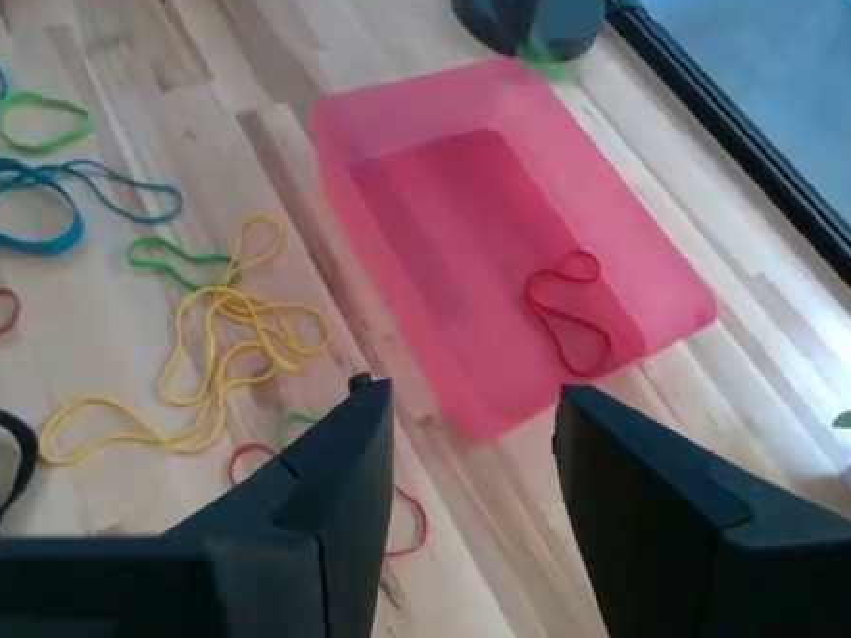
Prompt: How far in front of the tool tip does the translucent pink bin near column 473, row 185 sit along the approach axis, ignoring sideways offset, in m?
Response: 0.397

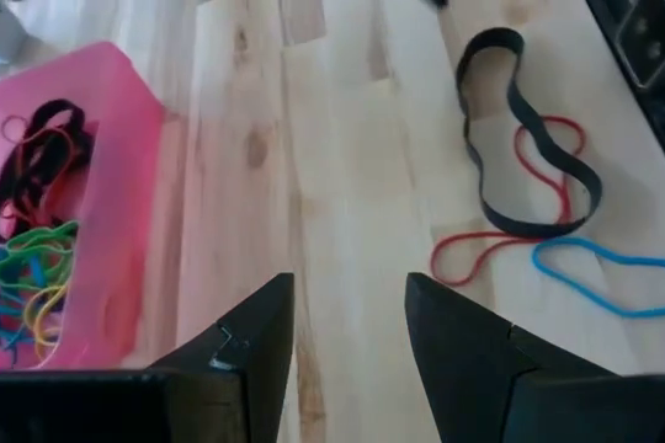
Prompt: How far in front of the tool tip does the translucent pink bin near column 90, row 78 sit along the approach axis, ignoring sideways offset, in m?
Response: 0.281

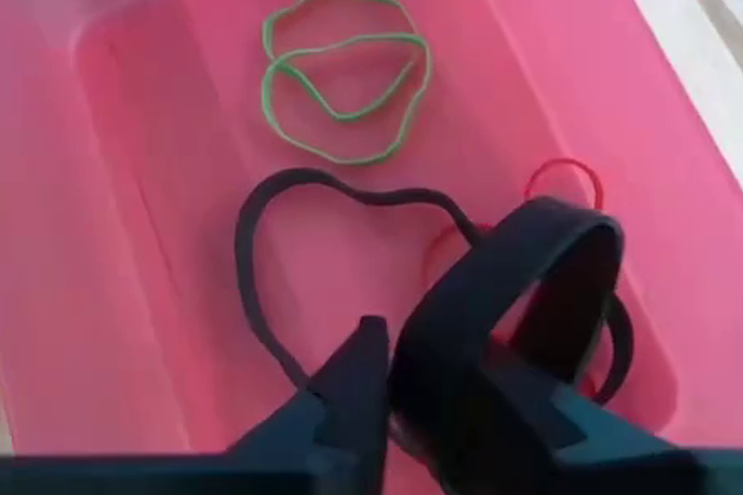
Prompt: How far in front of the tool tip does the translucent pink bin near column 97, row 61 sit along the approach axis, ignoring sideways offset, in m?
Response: 0.143

